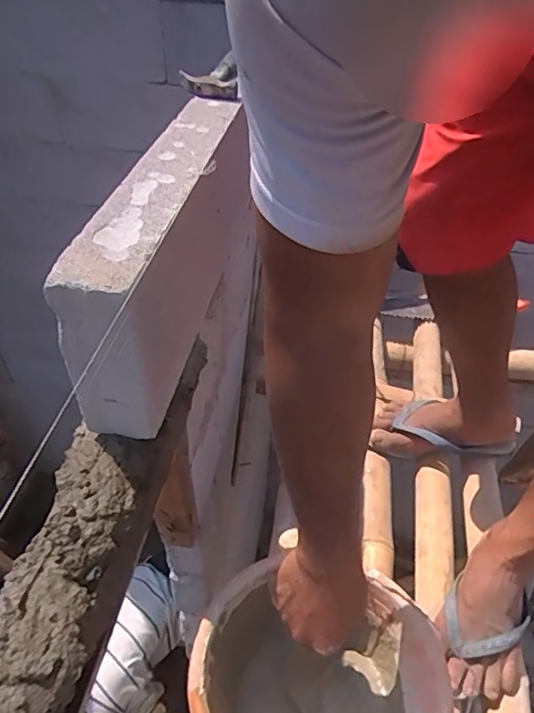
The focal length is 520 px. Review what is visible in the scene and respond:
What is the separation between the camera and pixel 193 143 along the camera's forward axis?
0.616m

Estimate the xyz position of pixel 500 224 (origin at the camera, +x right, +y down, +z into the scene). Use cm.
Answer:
(27.8, -15.7, 61.2)

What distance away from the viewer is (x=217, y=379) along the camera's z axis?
0.883 m

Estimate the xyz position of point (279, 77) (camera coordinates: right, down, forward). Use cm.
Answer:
(0.6, -13.1, 24.2)

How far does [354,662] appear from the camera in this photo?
0.628m

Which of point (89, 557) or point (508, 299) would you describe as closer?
point (89, 557)

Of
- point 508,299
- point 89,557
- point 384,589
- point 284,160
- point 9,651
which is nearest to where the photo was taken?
point 284,160

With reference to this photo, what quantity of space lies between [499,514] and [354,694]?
40.1 centimetres

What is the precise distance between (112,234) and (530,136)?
433 millimetres

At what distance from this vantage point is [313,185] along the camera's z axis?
11.11 inches

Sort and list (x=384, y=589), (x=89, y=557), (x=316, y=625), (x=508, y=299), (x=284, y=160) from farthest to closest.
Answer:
(x=508, y=299) > (x=384, y=589) > (x=316, y=625) > (x=89, y=557) > (x=284, y=160)

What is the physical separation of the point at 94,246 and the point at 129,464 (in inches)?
8.35

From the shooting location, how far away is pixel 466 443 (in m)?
0.893

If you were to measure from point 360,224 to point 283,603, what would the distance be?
386 millimetres

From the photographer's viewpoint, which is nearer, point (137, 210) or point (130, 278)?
point (130, 278)

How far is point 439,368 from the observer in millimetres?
1058

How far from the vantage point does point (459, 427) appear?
87.0 centimetres

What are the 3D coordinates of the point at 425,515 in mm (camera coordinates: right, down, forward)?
(259, 260, 840)

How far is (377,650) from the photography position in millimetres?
617

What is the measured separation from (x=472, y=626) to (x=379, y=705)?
168 millimetres

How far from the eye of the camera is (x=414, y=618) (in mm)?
557

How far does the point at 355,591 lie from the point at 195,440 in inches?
13.85

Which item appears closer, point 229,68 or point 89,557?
point 89,557
